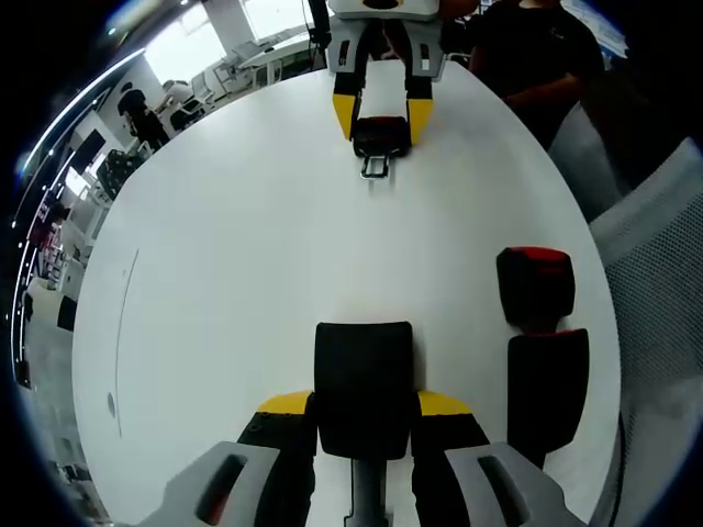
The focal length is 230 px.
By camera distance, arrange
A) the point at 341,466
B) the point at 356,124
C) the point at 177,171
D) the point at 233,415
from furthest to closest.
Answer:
the point at 177,171
the point at 356,124
the point at 233,415
the point at 341,466

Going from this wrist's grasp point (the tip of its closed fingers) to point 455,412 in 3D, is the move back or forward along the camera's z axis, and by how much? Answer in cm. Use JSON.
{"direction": "back", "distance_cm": 4.0}

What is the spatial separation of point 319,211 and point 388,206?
5.7cm

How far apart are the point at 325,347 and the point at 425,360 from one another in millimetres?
61

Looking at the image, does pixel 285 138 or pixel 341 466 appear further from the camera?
pixel 285 138

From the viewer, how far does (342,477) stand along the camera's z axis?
109 millimetres

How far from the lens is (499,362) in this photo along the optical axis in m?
0.120

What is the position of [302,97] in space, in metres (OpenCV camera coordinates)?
(-0.100, -0.311, 0.298)

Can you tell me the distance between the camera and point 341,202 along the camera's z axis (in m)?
0.183

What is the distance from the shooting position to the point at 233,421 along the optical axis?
13.1 cm

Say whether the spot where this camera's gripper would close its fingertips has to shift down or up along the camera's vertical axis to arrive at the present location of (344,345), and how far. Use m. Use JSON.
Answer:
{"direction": "up", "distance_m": 0.027}

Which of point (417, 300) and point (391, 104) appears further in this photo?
point (391, 104)

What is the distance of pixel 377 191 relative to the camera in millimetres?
182

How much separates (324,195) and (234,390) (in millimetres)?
173

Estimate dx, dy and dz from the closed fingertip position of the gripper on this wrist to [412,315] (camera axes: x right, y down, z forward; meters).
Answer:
(0.028, -0.036, 0.026)

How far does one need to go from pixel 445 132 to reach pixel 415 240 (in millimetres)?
146

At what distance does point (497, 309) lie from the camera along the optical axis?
0.434ft

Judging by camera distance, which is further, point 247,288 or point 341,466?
point 247,288

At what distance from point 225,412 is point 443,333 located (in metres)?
0.169

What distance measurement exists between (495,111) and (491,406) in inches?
13.16

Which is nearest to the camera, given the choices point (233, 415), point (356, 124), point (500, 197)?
point (233, 415)

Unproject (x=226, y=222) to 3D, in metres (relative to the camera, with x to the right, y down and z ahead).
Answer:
(-0.136, -0.058, 0.203)

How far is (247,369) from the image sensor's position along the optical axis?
5.71 inches

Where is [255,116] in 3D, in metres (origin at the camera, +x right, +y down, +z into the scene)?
(-0.185, -0.284, 0.302)

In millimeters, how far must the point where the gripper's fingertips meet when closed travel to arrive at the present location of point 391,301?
57

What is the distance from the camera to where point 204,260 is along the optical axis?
0.190 metres

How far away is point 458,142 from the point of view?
192 millimetres
